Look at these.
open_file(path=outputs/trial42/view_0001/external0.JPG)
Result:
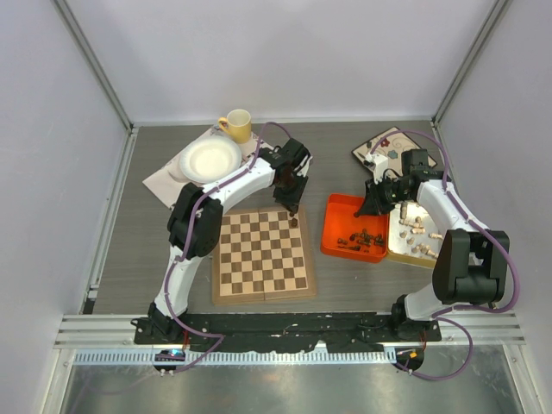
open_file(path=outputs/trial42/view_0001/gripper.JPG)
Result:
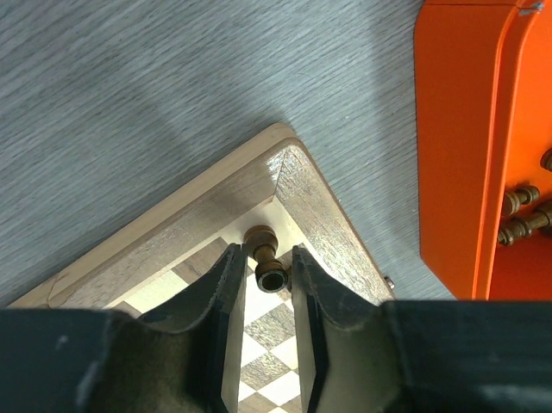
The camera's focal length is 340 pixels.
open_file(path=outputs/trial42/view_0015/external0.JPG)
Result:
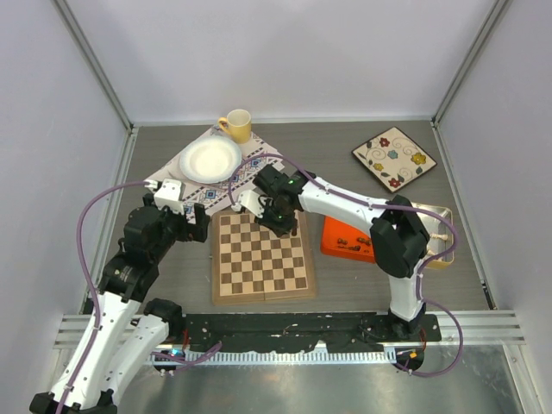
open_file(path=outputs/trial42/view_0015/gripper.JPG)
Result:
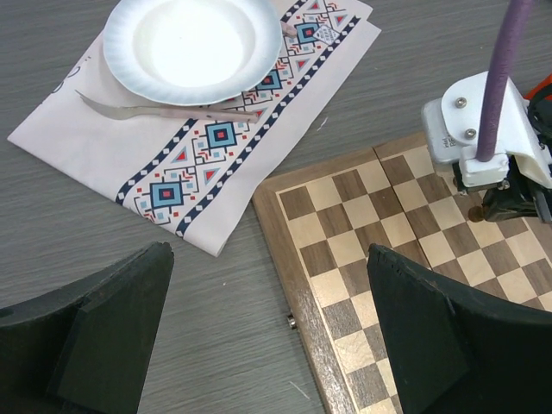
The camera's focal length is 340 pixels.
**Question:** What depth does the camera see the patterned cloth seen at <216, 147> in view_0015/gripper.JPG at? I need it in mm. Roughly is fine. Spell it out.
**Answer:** Three hundred ninety-two millimetres

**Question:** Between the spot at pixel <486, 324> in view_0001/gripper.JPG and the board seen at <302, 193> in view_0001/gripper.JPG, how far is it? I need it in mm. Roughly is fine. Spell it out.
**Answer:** One hundred twenty-eight millimetres

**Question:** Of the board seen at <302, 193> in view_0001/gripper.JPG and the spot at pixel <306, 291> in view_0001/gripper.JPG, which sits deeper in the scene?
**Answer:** The board seen at <302, 193> in view_0001/gripper.JPG

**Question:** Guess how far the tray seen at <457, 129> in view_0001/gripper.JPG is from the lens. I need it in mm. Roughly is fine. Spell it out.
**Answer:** One hundred fifty millimetres

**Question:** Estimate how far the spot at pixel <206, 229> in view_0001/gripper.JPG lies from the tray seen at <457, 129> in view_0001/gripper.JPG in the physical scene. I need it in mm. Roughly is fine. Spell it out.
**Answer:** One hundred twenty-two millimetres

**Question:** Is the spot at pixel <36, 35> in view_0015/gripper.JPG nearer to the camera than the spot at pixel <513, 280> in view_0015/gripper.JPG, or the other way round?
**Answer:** The spot at pixel <513, 280> in view_0015/gripper.JPG

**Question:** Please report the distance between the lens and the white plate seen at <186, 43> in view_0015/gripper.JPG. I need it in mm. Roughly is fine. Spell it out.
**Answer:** Four hundred twenty-one millimetres

